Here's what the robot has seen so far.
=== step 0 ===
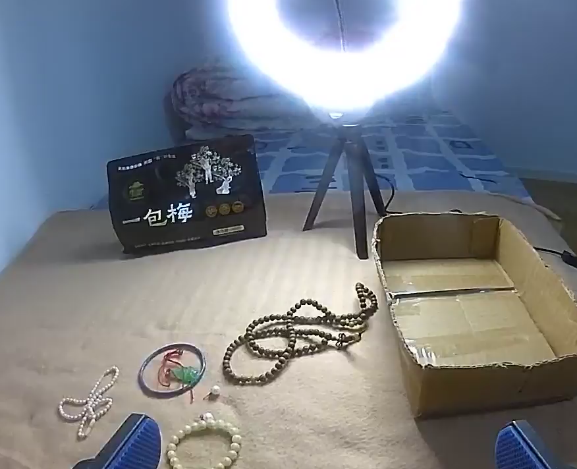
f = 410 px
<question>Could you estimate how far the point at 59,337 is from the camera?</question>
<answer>44.8 centimetres</answer>
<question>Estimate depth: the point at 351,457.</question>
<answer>27.3 centimetres</answer>
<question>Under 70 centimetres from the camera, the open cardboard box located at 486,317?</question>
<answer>yes</answer>
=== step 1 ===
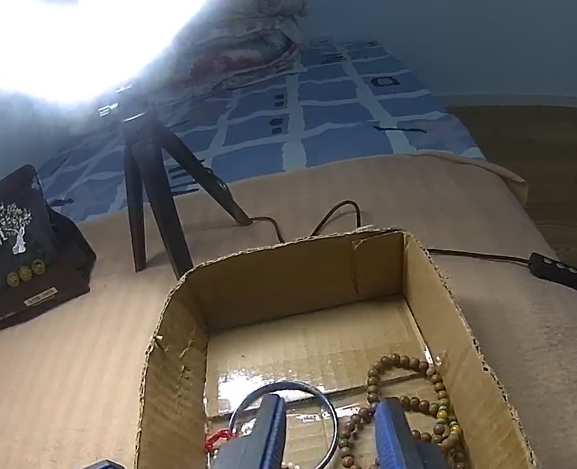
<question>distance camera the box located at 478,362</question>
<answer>18.0 centimetres</answer>
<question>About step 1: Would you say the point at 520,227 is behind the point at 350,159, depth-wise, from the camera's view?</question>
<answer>no</answer>
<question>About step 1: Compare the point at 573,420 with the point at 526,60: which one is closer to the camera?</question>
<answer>the point at 573,420</answer>
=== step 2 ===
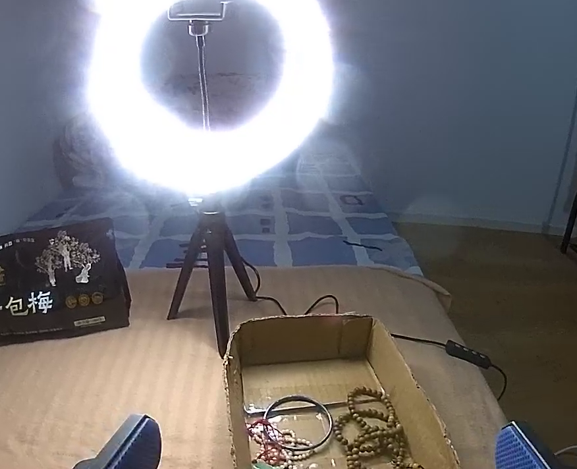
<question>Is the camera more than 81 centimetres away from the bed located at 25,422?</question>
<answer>no</answer>
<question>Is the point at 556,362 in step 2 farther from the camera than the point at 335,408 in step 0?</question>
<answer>yes</answer>
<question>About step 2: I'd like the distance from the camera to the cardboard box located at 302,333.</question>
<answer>45.9 centimetres</answer>
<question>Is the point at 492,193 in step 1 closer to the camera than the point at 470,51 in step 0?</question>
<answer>yes</answer>
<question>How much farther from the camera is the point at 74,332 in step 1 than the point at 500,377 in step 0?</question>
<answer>10.8 centimetres</answer>
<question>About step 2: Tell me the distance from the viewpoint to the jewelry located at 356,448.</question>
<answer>33.3 centimetres</answer>
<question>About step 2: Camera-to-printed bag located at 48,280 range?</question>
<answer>49.2 centimetres</answer>
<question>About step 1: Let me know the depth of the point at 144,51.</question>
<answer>26.9 centimetres</answer>
